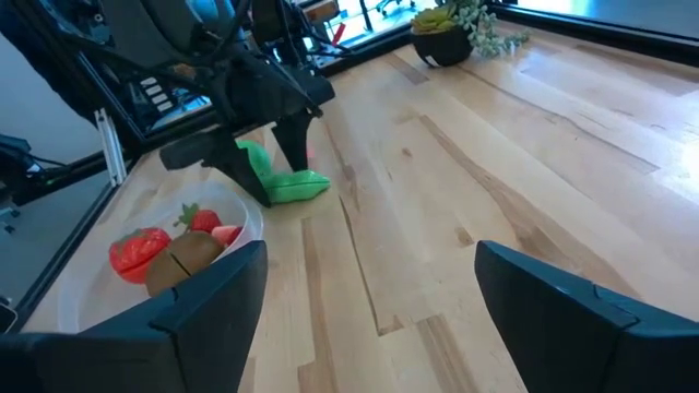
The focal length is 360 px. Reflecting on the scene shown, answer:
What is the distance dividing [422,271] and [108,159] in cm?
62.8

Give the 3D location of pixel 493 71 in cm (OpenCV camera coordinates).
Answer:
(19.1, -16.6, 46.7)

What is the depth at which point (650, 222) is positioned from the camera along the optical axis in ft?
0.739

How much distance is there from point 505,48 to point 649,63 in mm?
183

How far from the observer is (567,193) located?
0.871 feet

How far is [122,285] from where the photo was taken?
1.186 ft

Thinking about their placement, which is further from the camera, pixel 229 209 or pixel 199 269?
pixel 229 209

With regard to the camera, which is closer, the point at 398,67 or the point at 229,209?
the point at 229,209

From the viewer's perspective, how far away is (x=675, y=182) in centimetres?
24.2

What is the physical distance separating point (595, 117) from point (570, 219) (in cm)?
13.8

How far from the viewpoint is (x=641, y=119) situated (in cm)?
30.1

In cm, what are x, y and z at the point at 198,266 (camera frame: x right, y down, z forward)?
(-12.0, 5.6, 28.4)

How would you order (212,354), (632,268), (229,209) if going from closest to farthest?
1. (212,354)
2. (632,268)
3. (229,209)

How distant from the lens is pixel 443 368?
0.199m

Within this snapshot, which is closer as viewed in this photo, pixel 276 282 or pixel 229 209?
pixel 276 282

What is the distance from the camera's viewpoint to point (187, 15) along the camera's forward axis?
26.6 cm

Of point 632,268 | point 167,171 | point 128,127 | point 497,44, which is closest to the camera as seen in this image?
point 632,268

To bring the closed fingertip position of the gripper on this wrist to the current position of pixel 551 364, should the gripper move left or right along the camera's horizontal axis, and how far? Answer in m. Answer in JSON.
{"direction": "right", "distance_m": 0.034}

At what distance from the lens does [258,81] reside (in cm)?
30.7

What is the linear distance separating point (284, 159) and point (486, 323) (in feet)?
1.101

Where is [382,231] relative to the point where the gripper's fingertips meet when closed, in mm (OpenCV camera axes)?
(19, 11, 191)

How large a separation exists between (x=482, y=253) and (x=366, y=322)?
150mm

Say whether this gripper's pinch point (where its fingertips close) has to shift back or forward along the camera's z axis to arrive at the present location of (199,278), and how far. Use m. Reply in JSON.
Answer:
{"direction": "back", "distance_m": 0.032}

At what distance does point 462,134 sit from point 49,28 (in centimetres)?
67.3

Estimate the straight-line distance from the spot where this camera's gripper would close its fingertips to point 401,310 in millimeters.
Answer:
141

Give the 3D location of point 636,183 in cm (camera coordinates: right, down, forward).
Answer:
(20.6, -0.9, 25.2)

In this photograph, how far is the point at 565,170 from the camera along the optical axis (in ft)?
0.932
